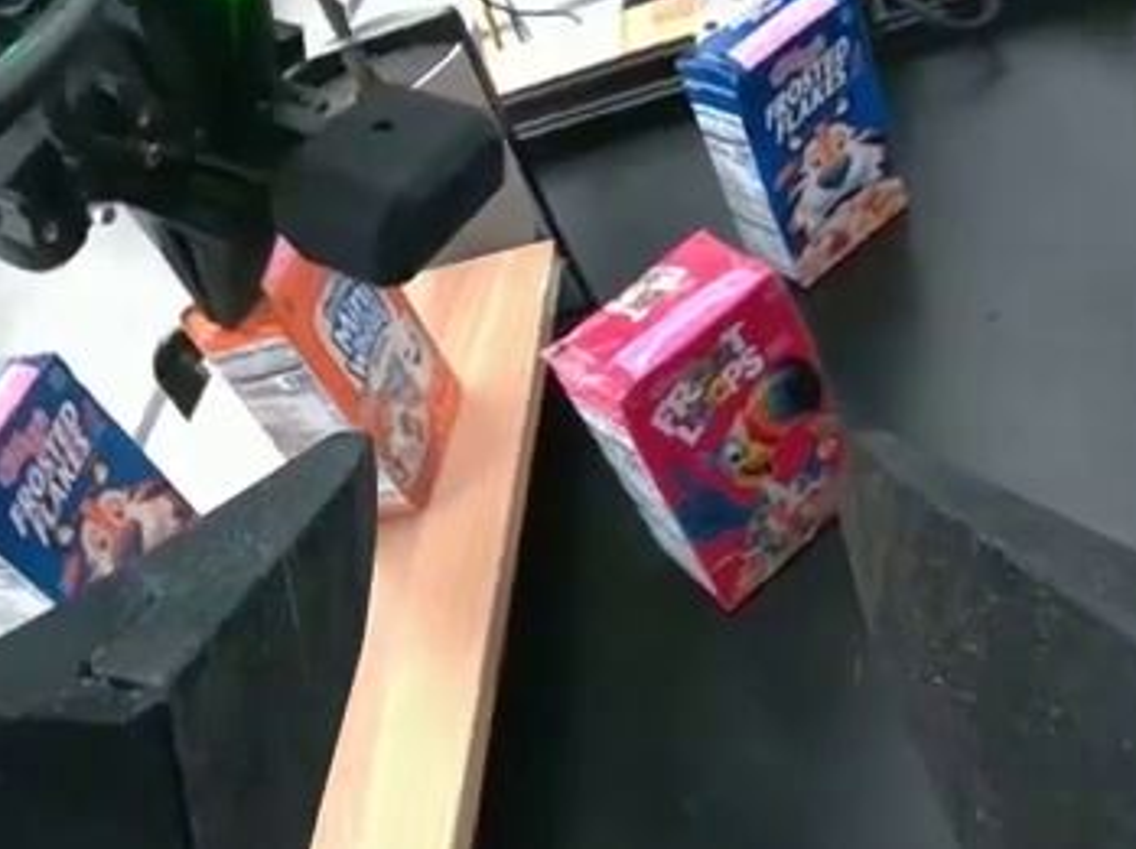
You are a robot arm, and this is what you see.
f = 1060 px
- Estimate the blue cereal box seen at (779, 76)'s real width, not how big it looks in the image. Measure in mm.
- 81 mm
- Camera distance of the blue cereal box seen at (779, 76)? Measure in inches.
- Close to 17.6 in.
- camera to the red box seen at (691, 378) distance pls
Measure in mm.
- About 340 mm from the camera.
